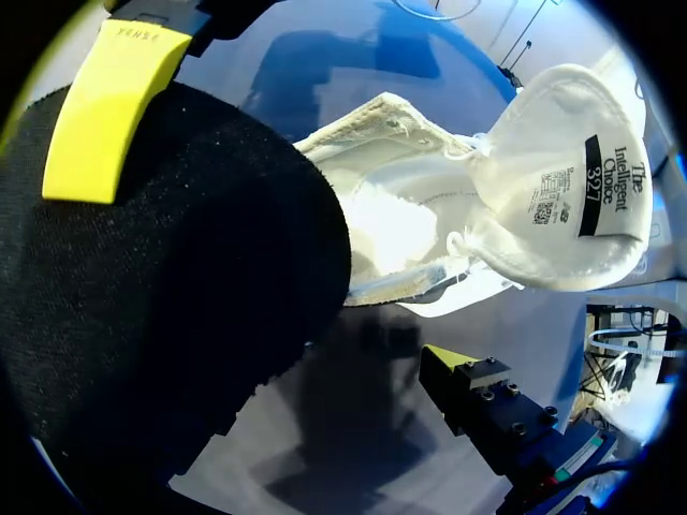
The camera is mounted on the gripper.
Q: I want the depth gap: how far behind the point at 329,446 is the point at 294,98?
(A) 4.9 centimetres
(B) 9.3 centimetres
A: (A) 4.9 centimetres
Q: Guess how far the point at 435,94 is from the lens.
(A) 7.7 centimetres
(B) 12.9 centimetres
(C) 35.6 centimetres
(D) 21.4 centimetres
A: (D) 21.4 centimetres
Q: Between the point at 264,86 and the point at 476,304, what's closest to the camera?
(A) the point at 264,86
(B) the point at 476,304
A: (B) the point at 476,304
Q: distance from camera to the point at 375,413?
(A) 9.4 centimetres
(B) 16.1 centimetres
(C) 27.6 centimetres
A: (B) 16.1 centimetres
Q: Can you tell how far the point at 317,441 is from the camera?
(A) 4.6 centimetres
(B) 15.4 centimetres
(C) 28.4 centimetres
(D) 8.4 centimetres
A: (B) 15.4 centimetres
Q: For the log: distance between the point at 375,413 and the point at 294,98?
(A) 20.0 centimetres
(B) 32.6 centimetres
(C) 86.9 centimetres
(D) 53.3 centimetres
A: (B) 32.6 centimetres
Q: Give the 3D distance separating the point at 329,446 and the point at 317,441. Use centimeters.
A: 1.2 centimetres.
Q: Taking depth into account, what's the distance between the point at 435,94 and the point at 476,304?
(A) 13.8 centimetres
(B) 7.5 centimetres
(C) 25.6 centimetres
A: (C) 25.6 centimetres
